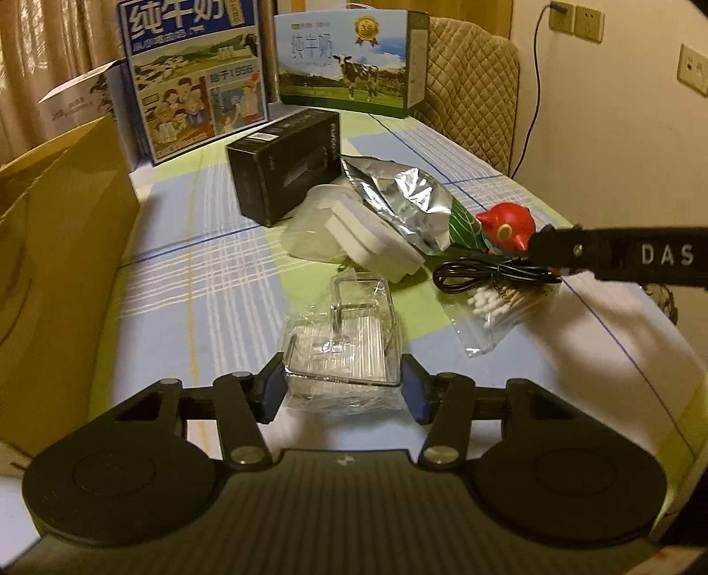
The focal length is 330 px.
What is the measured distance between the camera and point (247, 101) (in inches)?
19.12

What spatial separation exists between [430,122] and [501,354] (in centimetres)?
67.4

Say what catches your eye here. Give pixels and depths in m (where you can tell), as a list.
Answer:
- black box (288, 163): 0.294 m
- crumpled silver foil bag (398, 199): 0.288 m
- white plug adapter (376, 243): 0.207 m
- coiled black cable (482, 274)
- bent wire rack (343, 354)
- brown cardboard box (53, 247)

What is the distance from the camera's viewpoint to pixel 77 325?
0.18 metres

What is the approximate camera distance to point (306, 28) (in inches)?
18.95

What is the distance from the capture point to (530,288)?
0.21 m

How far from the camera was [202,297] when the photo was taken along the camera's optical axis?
24.7 cm

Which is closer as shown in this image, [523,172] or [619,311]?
[619,311]

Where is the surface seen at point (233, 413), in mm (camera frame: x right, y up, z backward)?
(-29, -35, -77)

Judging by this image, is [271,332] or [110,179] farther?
[110,179]

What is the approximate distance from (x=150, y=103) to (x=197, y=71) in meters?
0.09

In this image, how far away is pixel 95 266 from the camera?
0.23 m

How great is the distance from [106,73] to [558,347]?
620mm

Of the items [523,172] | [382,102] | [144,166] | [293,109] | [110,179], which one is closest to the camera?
[110,179]

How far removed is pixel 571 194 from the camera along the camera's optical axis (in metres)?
0.73

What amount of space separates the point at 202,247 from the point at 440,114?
67.1 cm

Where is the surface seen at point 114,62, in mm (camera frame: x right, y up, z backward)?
(-360, 338, -331)

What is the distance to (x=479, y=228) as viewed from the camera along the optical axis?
0.25 metres
